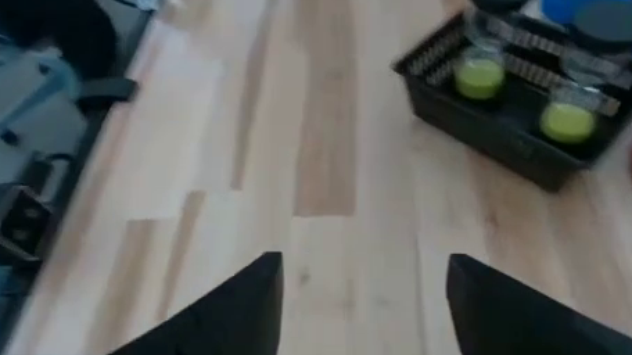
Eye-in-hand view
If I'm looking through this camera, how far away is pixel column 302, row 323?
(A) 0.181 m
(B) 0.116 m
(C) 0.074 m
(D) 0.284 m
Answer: D
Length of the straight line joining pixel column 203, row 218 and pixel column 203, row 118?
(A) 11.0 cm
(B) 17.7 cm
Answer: A
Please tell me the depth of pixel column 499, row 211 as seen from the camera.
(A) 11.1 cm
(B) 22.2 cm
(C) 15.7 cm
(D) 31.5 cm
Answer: D
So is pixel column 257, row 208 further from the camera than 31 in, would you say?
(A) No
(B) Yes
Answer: A
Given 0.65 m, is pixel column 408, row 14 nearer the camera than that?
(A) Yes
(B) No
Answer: A
